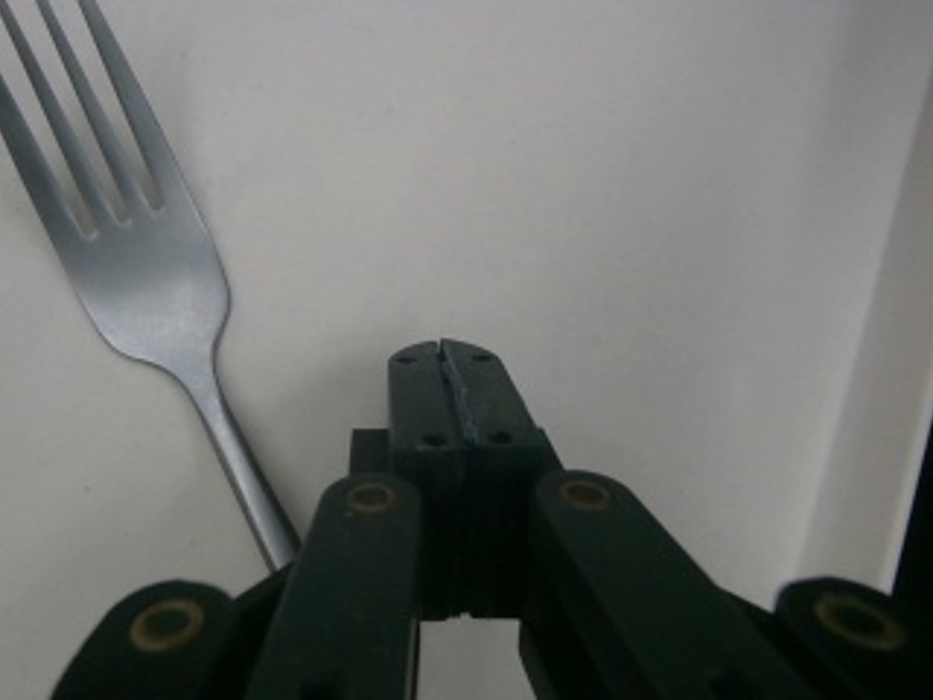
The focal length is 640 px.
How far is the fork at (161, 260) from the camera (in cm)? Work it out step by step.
Physical span: about 2.3 cm
Endpoints: (82, 299), (208, 238)
Span in pixels = sqrt((208 - 82)^2 + (299 - 238)^2) = 140 px
Depth = focal length * physical span / span in pixels = 640 * 2.3 / 140 = 10.5 cm
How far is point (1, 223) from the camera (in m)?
0.106
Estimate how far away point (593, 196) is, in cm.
13.4
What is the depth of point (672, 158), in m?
0.140
